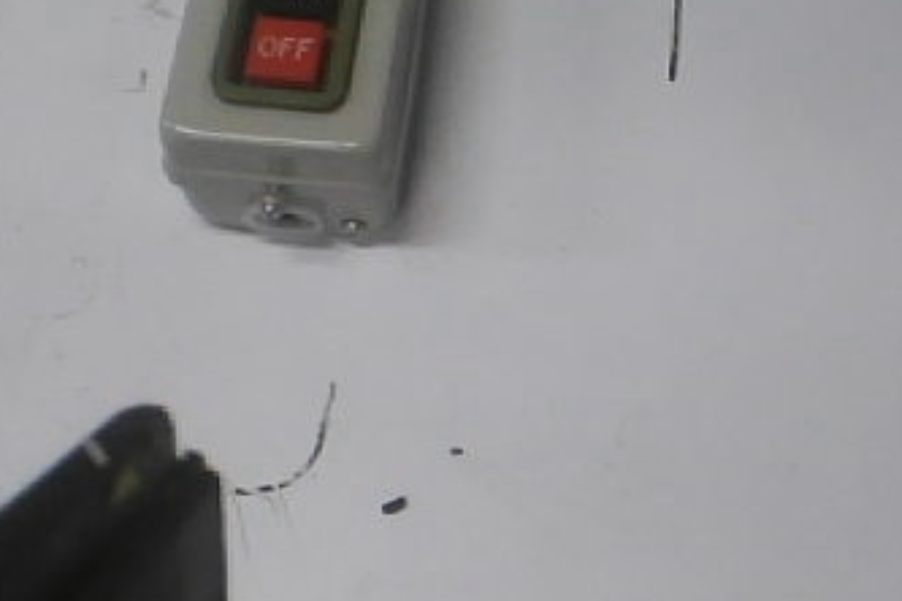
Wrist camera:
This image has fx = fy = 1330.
How much more forward travel do the fingers need to be level with the grey switch box at 291,77? (in cm) No need to be exact. Leave out the unit.
=> 21
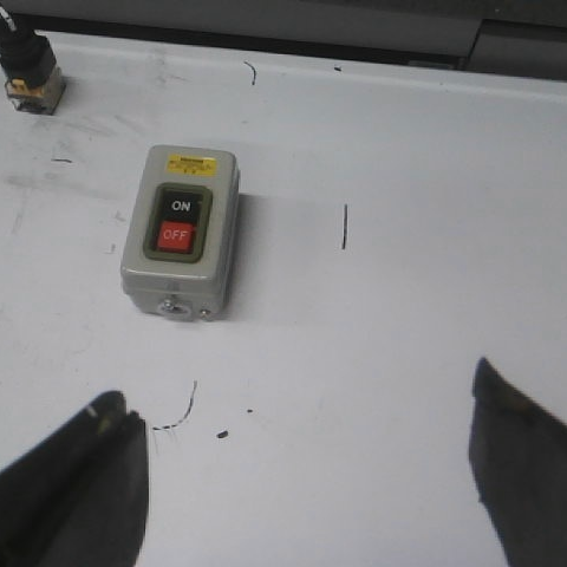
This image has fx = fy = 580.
How much more forward travel do the fingers need to be level with the grey switch box at 180,241? (in cm) No need to be exact. Leave out the unit.
=> 21
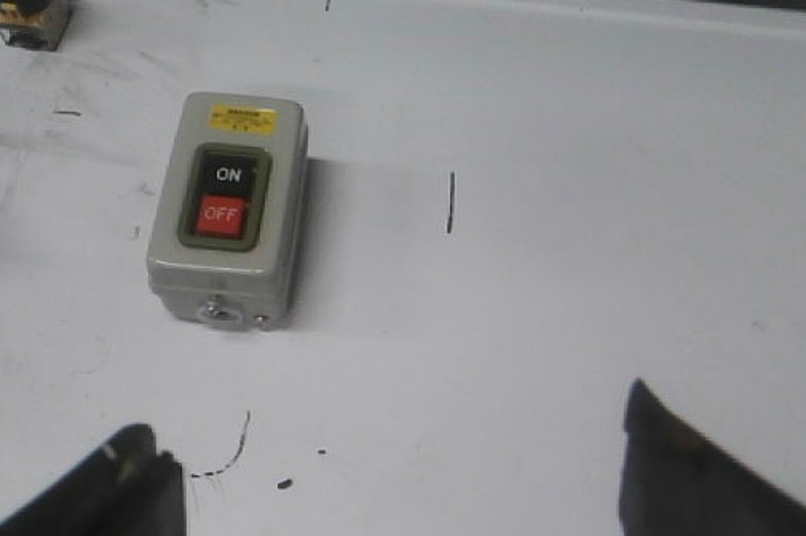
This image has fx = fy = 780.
How much more forward travel do the fingers need to be level with the grey switch box at 229,214? (in cm) No need to be exact. Leave out the unit.
=> 22
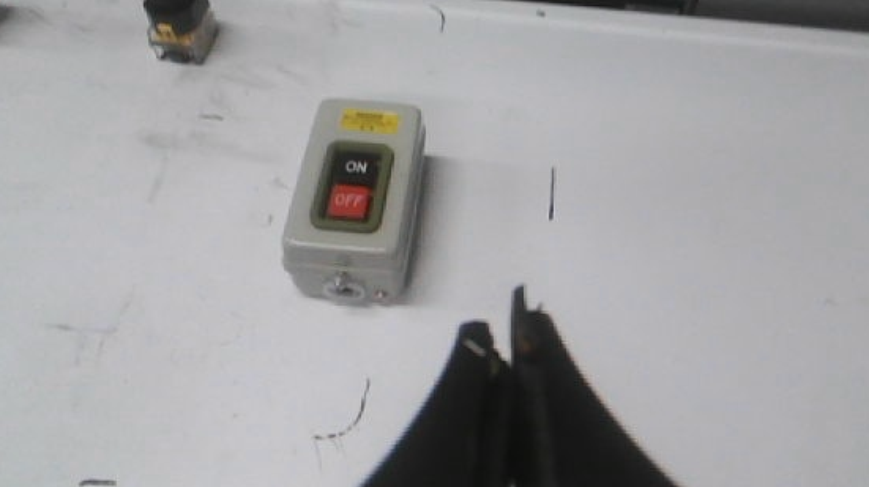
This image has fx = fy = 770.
How much more forward travel do the fingers need to be level with the grey switch box at 352,215? (in cm) No need to be exact. Leave out the unit.
=> 23
